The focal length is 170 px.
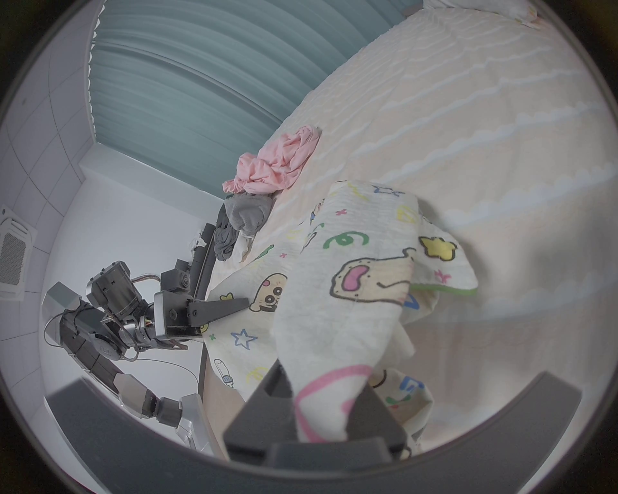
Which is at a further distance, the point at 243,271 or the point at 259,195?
the point at 259,195

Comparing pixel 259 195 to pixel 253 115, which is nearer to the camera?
pixel 259 195

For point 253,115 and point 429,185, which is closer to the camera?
point 429,185

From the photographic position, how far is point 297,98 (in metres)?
1.079

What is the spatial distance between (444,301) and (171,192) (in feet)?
9.469

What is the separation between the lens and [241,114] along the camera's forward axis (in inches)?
47.18

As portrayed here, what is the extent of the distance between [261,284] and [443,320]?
0.180m

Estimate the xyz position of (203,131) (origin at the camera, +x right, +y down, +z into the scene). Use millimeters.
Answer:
(-1089, -1207, 1332)

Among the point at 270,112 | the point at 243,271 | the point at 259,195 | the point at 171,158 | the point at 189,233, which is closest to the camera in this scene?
the point at 243,271

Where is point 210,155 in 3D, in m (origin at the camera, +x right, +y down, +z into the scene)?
(-1.154, -1.079, 1.633)

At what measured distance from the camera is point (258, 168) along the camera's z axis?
0.430 m

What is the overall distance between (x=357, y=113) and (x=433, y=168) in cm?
25.7

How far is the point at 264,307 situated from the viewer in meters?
0.171

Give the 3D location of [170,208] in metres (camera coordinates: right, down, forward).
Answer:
(-1.981, -0.557, 1.936)

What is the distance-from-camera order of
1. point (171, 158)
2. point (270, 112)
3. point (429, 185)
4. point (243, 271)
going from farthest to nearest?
point (171, 158) > point (270, 112) > point (243, 271) > point (429, 185)

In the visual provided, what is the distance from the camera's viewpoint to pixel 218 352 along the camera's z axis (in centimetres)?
14.9

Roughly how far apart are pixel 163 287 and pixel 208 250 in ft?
7.853

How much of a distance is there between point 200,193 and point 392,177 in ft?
9.147

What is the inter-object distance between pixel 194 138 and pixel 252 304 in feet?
6.952

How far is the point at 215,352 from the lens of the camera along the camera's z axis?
149 mm

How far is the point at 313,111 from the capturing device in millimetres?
561

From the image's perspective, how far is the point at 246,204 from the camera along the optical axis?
443 millimetres

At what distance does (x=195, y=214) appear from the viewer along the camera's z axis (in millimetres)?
2137
